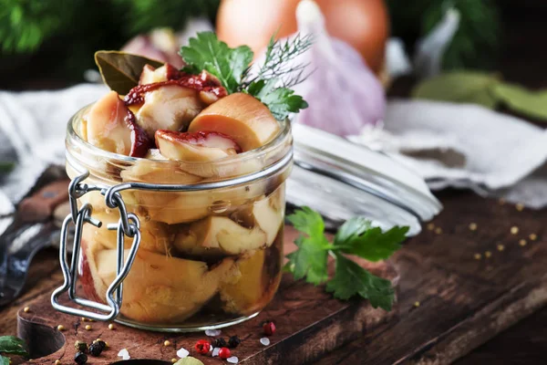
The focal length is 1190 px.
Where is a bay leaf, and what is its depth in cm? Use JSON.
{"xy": [459, 88], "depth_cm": 84.1}
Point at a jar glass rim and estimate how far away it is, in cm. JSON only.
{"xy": [166, 163], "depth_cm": 46.3}
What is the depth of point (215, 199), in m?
0.474
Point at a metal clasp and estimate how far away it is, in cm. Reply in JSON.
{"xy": [124, 231], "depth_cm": 46.0}
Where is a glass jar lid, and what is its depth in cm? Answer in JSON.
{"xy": [355, 183], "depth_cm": 58.1}
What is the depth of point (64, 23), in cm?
87.1
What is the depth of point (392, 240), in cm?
52.3
